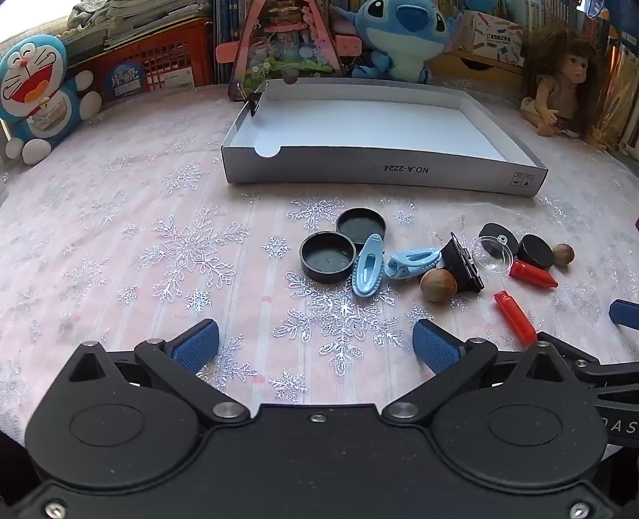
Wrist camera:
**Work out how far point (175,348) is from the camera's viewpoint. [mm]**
approx. 98 mm

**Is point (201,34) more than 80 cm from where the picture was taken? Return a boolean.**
false

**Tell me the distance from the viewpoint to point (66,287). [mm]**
approx. 162 mm

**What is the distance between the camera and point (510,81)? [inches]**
approx. 17.0 in

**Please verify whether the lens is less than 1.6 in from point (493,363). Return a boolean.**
false

